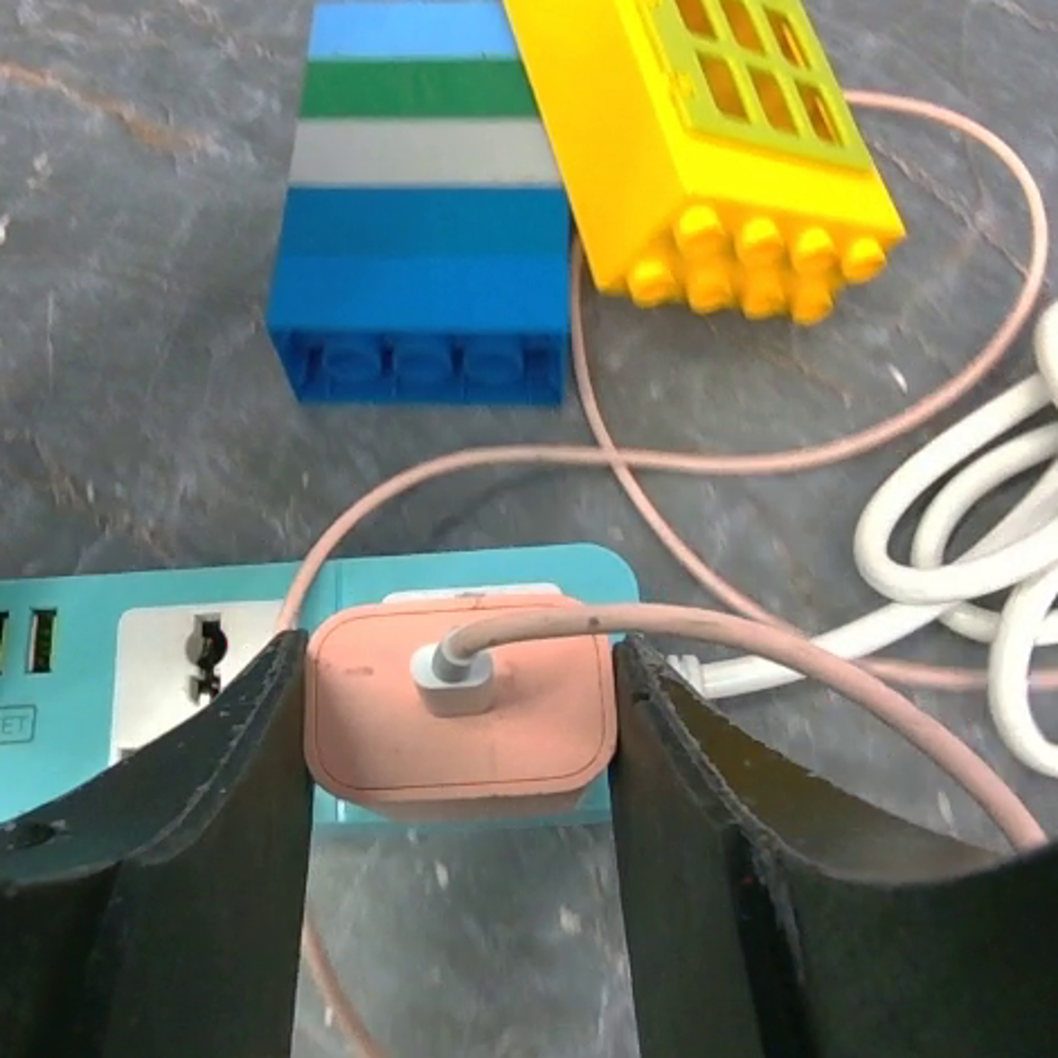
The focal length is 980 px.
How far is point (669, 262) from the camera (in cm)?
20.1
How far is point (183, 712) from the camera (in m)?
0.177
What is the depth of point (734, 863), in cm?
7.4
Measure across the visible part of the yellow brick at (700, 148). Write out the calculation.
Actual size ≈ 6.6 cm
Edge pixels: (567, 191), (842, 103)
Apparent size = √((842 − 567)² + (191 − 103)²) = 289 px
